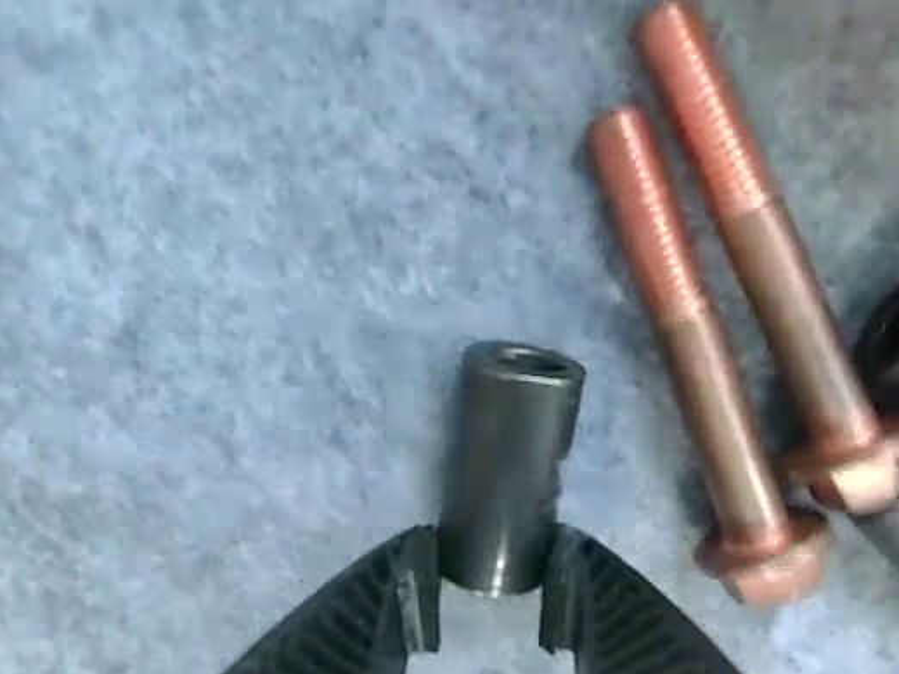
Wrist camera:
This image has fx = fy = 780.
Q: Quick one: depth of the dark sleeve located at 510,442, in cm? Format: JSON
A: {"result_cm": 10.8}
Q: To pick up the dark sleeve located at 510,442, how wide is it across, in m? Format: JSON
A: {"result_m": 0.016}
